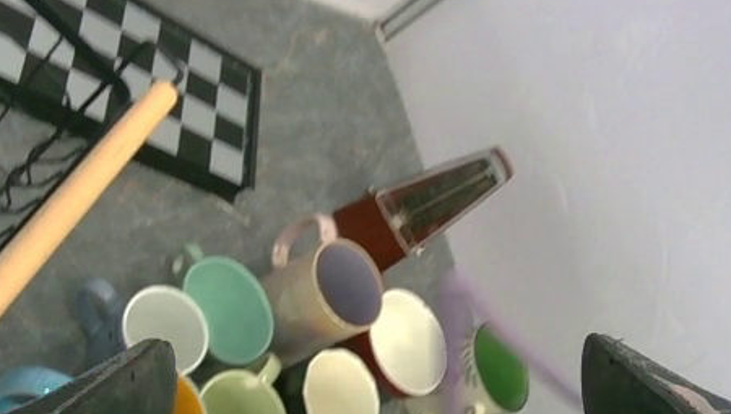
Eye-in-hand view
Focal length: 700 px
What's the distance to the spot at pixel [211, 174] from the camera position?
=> 68.2 cm
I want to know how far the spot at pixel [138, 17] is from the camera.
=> 69.1 cm
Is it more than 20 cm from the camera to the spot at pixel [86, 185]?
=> yes
